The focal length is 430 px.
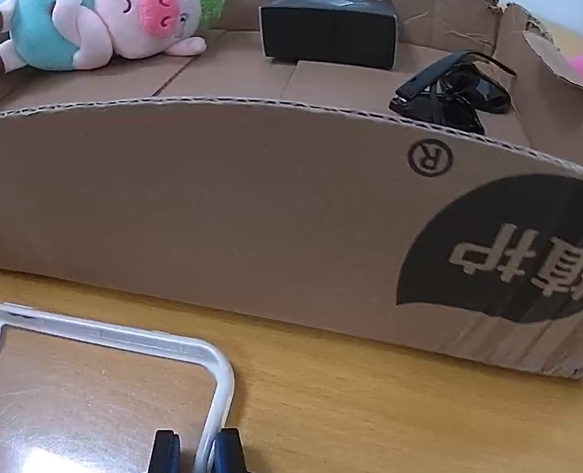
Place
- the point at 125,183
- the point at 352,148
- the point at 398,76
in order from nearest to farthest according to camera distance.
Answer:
the point at 352,148
the point at 125,183
the point at 398,76

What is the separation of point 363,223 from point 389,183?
1.4cm

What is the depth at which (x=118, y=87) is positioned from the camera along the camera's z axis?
0.295 m

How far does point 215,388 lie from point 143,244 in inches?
2.06

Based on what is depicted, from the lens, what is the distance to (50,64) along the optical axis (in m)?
0.313

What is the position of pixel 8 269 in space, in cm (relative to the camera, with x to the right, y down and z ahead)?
(-13.0, 1.0, 16.9)

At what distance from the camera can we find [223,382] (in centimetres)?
13.0

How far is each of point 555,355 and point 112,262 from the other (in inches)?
6.23

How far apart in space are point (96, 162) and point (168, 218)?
0.086 ft

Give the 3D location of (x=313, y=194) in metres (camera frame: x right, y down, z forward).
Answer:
(0.006, -0.010, 0.103)

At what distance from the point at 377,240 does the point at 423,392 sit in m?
0.060

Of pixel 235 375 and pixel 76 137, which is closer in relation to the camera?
pixel 76 137

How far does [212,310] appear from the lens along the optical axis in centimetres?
15.5

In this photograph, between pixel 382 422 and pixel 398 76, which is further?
pixel 398 76

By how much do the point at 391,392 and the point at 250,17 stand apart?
0.378m

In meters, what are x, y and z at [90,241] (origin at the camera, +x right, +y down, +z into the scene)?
(-0.067, 0.000, 0.134)

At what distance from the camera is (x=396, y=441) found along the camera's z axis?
0.121m

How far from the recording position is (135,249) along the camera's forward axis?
13.4cm

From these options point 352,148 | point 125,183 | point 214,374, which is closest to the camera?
point 352,148

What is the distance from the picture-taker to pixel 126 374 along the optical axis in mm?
133

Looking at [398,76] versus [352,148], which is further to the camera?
[398,76]

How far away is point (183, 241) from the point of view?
0.126 meters

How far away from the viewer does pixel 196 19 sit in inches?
12.93
